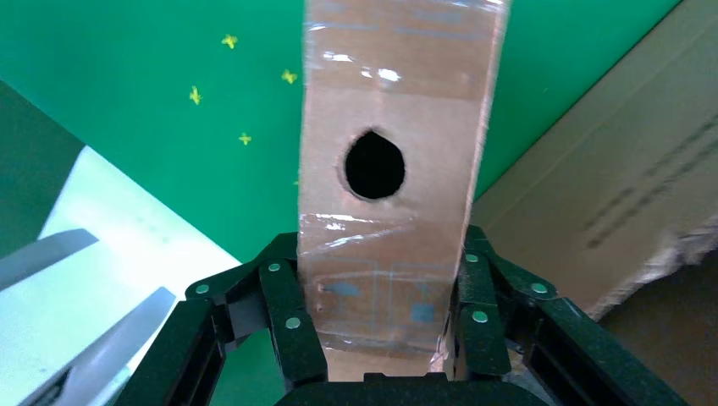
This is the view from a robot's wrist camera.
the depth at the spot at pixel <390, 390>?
Roughly 2.8 in
